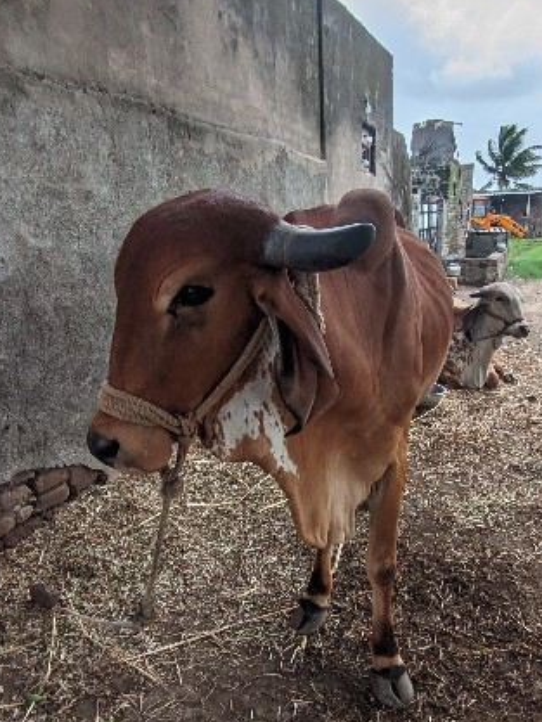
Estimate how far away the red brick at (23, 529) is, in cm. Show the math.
Endpoints: (3, 548), (42, 513)
Real size ≈ 26.7 cm
Size in the image = √((42 − 3)² + (548 − 513)²) = 52 px
Focal length ≈ 620 px
Depth = focal length × real size / size in the image = 620 × 26.7 / 52 = 318.3 cm
